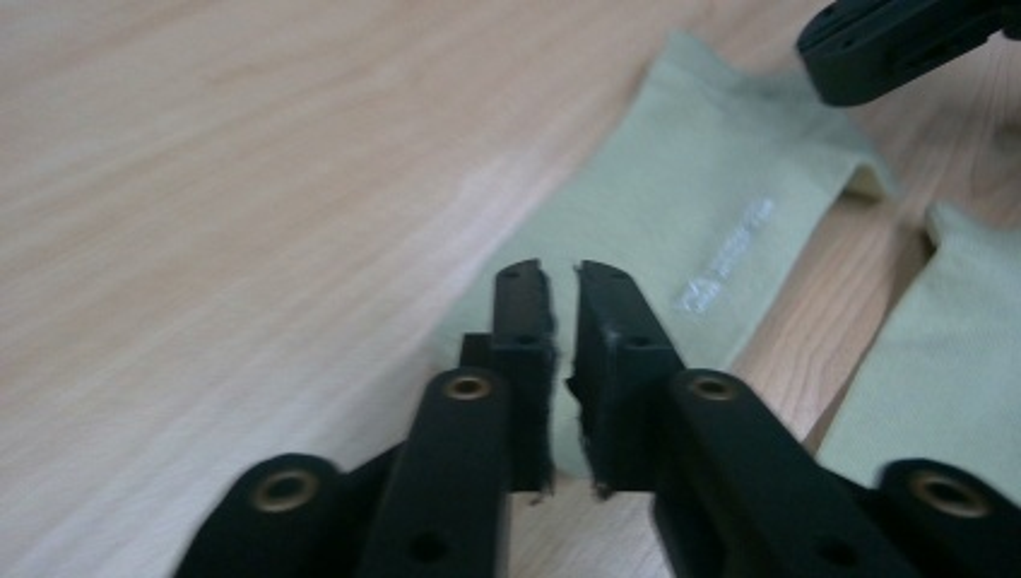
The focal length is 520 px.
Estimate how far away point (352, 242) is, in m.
0.158
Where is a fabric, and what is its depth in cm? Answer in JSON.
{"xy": [692, 205], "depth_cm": 16.7}
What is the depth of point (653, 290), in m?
0.148
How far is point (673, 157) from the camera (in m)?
0.175
